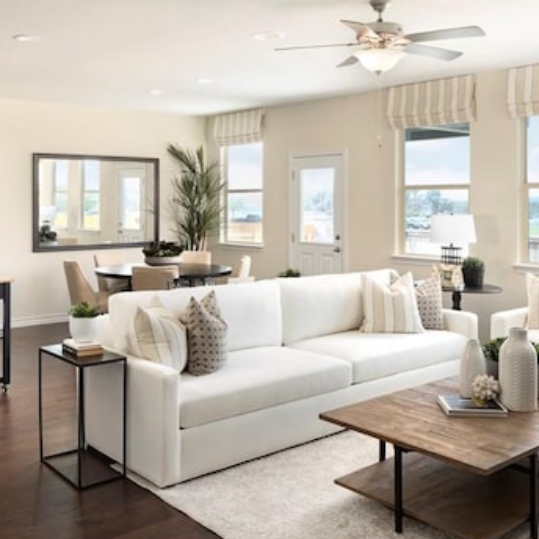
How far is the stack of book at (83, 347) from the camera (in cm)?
354.3
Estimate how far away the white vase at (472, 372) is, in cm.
336.3
